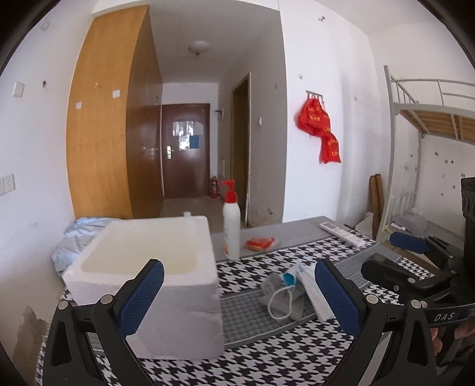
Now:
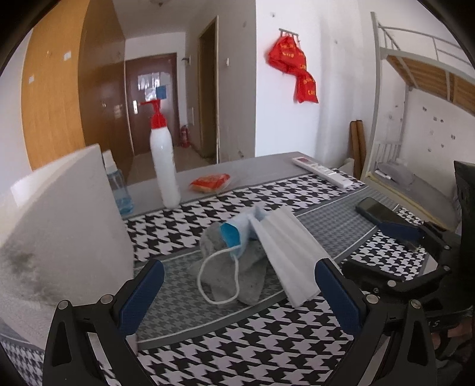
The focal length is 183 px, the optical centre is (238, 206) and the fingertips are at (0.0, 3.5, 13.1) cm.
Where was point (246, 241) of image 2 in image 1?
[295, 283]
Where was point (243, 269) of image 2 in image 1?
[293, 299]
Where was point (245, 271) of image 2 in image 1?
[293, 301]
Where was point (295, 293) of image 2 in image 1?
[323, 314]
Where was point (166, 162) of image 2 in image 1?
[235, 229]
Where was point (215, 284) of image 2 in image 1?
[277, 307]
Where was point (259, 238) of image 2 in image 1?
[301, 282]
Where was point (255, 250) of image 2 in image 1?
[298, 289]
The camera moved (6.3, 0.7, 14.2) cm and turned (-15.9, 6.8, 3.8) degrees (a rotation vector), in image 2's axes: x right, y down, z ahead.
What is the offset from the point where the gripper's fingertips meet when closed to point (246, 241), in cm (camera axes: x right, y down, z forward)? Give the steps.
Same point in image 1: (295, 283)
Lens distortion: too large to triangulate
Depth ≈ 18.6 cm
Right of the camera = (x - centre x) × depth / focal length = (246 - 238) × 18.6 / 183 = 0.8 cm
Down from the camera = (y - centre y) × depth / focal length = (241 - 206) × 18.6 / 183 = 3.6 cm
Offset = (right, down, depth) - fingertips = (0.8, 3.6, 18.6) - (0.0, 3.5, 13.1) = (0.8, 0.1, 5.5) cm
Would closing now pinch that exact spot? no
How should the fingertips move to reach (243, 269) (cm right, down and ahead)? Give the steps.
Same point in image 1: (293, 299)
Lens distortion: too large to triangulate
Depth ≈ 19.7 cm
Right of the camera ≈ 0.5 cm
Down from the camera ≈ 7.0 cm
Offset = (right, down, depth) - fingertips = (0.5, 7.0, 19.7) - (0.0, 3.5, 13.1) = (0.5, 3.5, 6.6) cm
Would closing now pinch that exact spot? no
